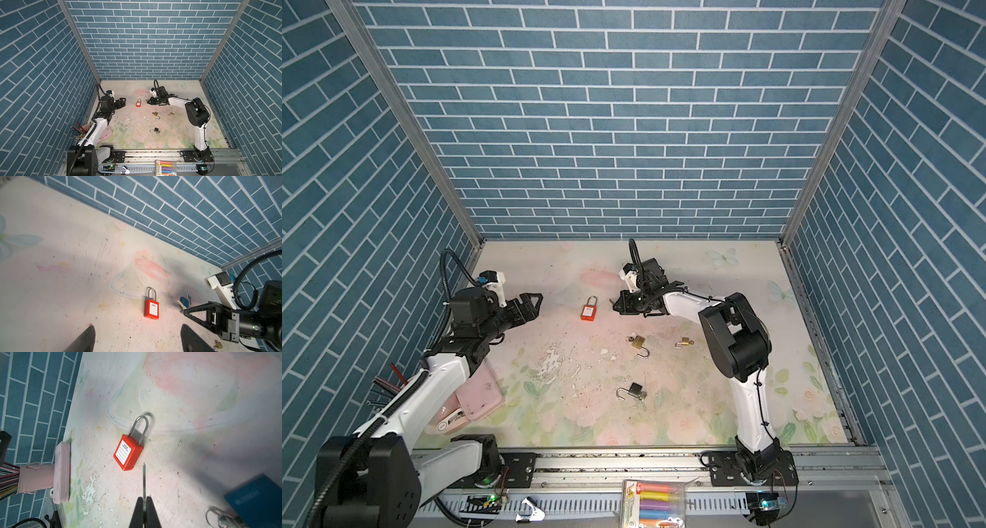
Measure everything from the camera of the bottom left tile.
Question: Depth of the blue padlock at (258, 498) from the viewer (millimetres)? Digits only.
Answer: 73

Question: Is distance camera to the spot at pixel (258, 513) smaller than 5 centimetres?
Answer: No.

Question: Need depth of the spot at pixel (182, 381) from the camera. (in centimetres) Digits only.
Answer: 14.0

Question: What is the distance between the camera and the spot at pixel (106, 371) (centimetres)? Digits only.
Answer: 28.3

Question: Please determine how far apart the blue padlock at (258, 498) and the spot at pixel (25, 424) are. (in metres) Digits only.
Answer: 0.671

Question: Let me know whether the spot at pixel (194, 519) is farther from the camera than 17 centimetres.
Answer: No.

